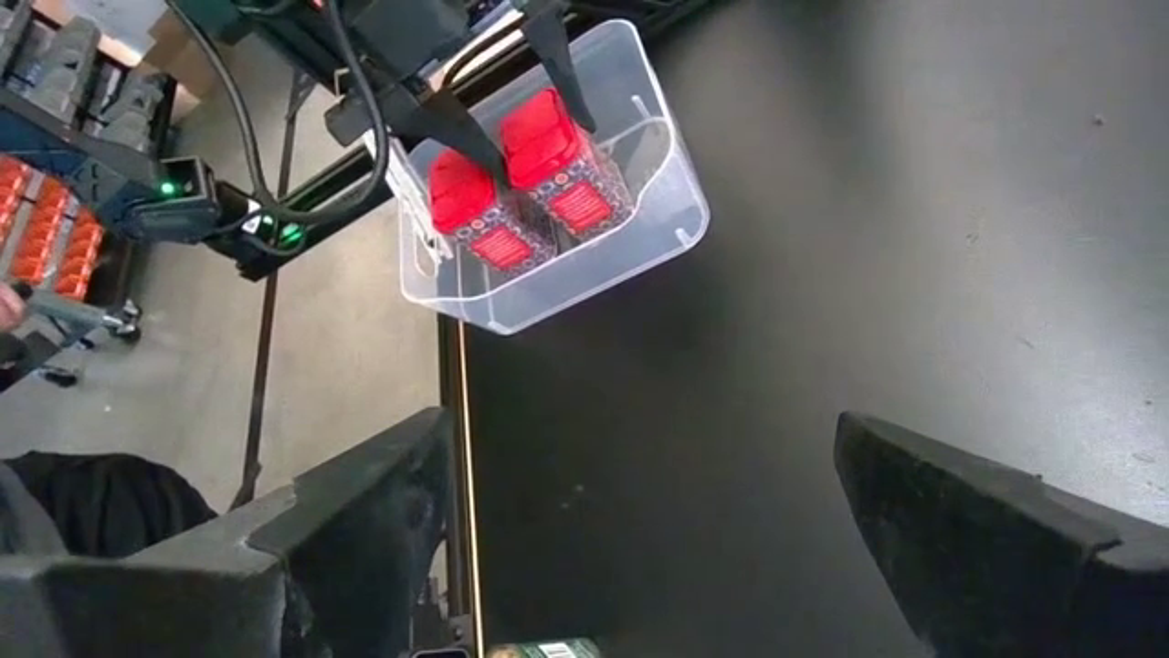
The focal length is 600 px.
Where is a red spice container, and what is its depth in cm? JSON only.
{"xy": [561, 170], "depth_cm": 33.7}
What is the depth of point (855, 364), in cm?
30.7
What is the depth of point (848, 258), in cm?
33.0
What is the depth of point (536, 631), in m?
0.344
